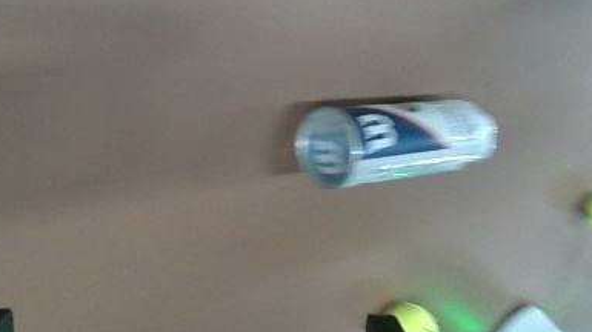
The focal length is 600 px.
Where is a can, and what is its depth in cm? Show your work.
Pixel: (362, 145)
Edges: (393, 104), (398, 177)
Span in the image = sqrt((398 - 393)**2 + (177 - 104)**2) = 73 px
Actual span ~ 7.1 cm
Depth = focal length * actual span / span in the image = 600 * 7.1 / 73 = 58.4 cm
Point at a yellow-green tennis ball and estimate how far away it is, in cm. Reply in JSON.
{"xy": [419, 323], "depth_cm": 78.6}
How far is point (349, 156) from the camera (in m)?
0.550
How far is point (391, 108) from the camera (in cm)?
59.0
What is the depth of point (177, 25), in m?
0.454
